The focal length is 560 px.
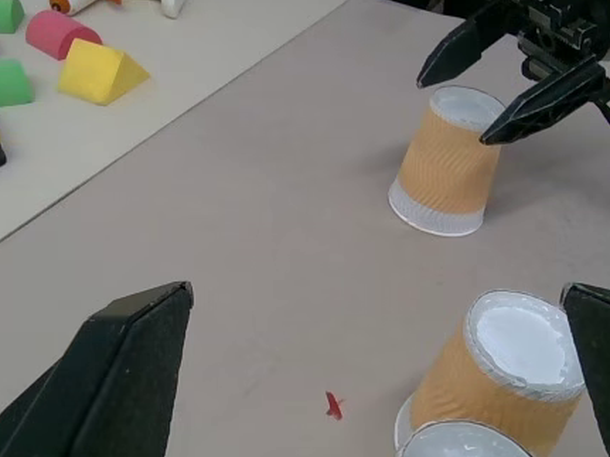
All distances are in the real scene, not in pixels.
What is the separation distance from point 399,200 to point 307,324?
132 millimetres

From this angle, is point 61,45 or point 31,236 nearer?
point 31,236

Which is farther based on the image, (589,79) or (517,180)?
(517,180)

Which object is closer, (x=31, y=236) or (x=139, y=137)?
(x=31, y=236)

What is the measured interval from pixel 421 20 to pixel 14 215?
1.815 ft

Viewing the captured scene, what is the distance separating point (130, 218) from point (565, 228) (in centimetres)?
30.8

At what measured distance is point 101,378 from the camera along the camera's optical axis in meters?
0.067

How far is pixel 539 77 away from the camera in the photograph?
1.199ft

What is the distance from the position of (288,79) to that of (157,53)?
12.6 cm

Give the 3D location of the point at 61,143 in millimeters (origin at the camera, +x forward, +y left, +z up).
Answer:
(412, 173, 60)

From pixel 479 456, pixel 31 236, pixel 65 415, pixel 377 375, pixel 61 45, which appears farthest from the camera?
pixel 61 45

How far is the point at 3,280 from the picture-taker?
0.306m

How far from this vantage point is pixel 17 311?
0.952ft

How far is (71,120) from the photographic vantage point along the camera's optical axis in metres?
0.437

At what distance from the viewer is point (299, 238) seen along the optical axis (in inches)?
14.29

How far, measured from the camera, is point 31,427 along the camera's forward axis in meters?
0.062

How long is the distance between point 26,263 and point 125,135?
146 millimetres

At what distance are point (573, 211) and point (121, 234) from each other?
0.333 metres

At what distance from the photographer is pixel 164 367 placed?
0.088 metres

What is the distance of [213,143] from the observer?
1.436 feet

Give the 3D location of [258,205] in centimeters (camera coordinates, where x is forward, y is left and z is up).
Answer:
(38.4, 3.1, 1.5)

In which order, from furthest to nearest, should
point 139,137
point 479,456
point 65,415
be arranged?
point 139,137
point 479,456
point 65,415

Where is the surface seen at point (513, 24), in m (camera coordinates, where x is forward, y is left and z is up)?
(0.369, -0.137, 0.134)
